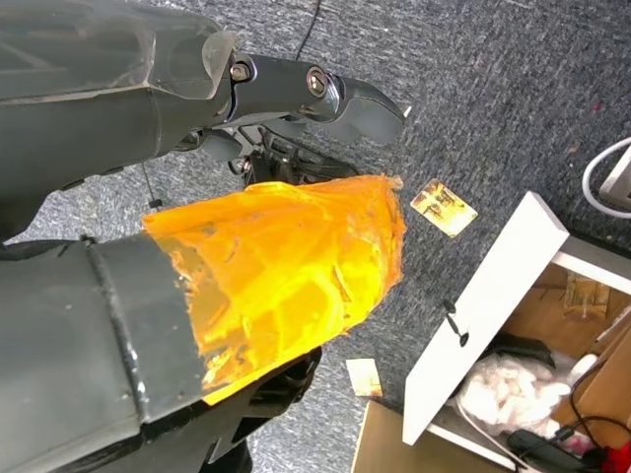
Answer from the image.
For my depth test, please say which of the surface at column 128, row 200 and the surface at column 625, row 425 is the farther object.
A: the surface at column 625, row 425
B: the surface at column 128, row 200
B
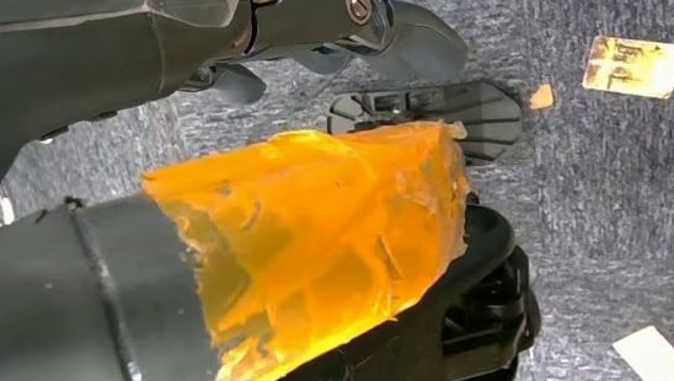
For my depth test, please say which of the surface at column 57, row 178 and the surface at column 465, row 111 is the farther object.
A: the surface at column 465, row 111
B: the surface at column 57, row 178
B
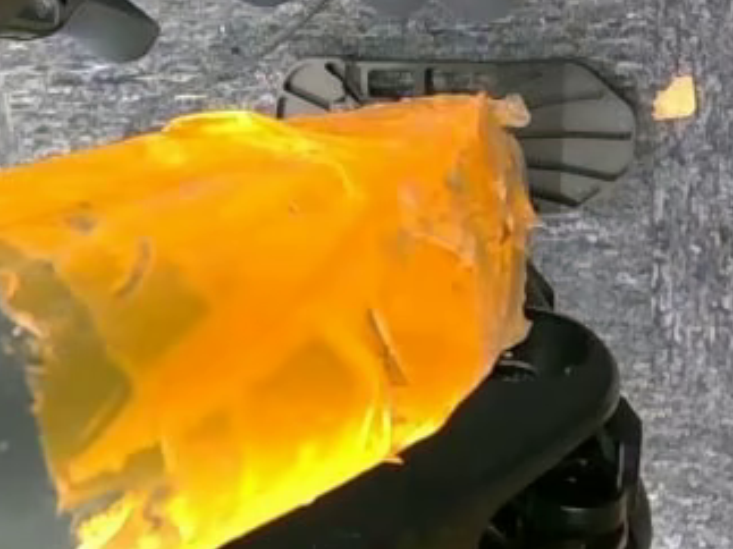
For my depth test, please say which of the surface at column 173, row 19 and the surface at column 327, row 538 is the farther object.
A: the surface at column 327, row 538
B: the surface at column 173, row 19
B
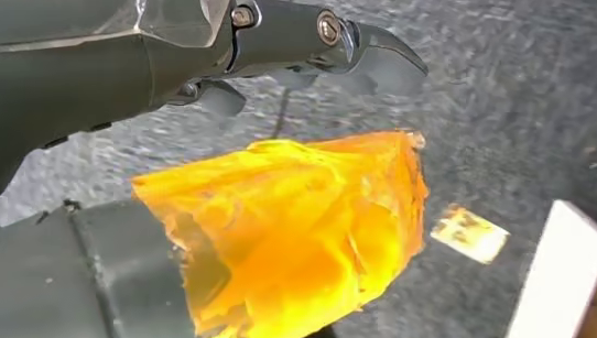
For my depth test, please say which of the surface at column 575, row 262 and the surface at column 509, row 238 is the farther object.
A: the surface at column 509, row 238
B: the surface at column 575, row 262
A
